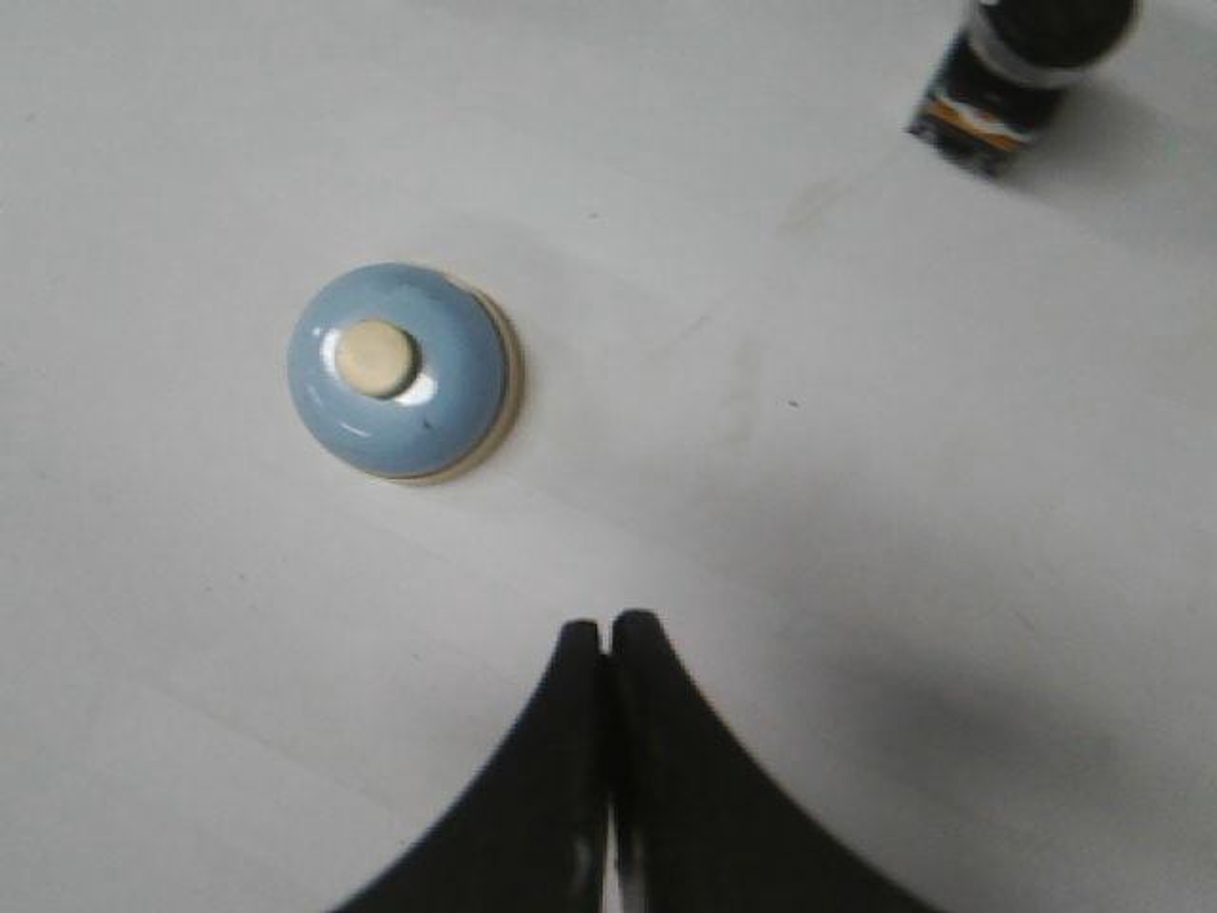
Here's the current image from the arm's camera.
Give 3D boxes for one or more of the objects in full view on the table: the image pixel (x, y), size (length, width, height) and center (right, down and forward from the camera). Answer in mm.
blue round push button: [402, 371], [56, 55, 42], [-55, -22, 259] mm

